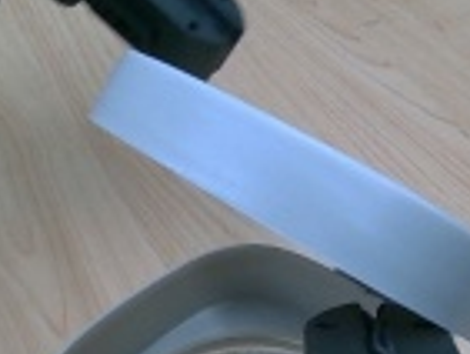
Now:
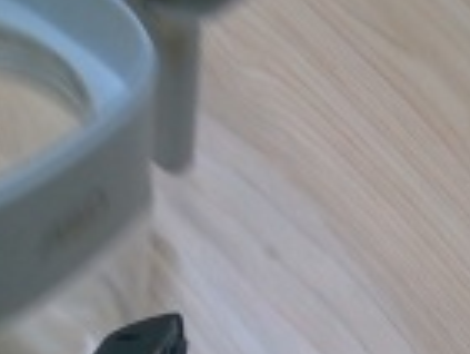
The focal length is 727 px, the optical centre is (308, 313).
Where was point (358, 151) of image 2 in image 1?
out of view
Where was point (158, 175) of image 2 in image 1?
out of view
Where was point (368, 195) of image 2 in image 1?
out of view
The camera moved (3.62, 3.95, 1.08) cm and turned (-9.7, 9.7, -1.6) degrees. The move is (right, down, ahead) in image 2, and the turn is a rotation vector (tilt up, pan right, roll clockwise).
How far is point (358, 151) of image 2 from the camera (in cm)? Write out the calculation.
In image 1: out of view, so can't triangulate
Depth ~ 29.0 cm
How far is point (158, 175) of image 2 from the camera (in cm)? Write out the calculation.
In image 1: out of view, so can't triangulate
Depth ~ 26.1 cm
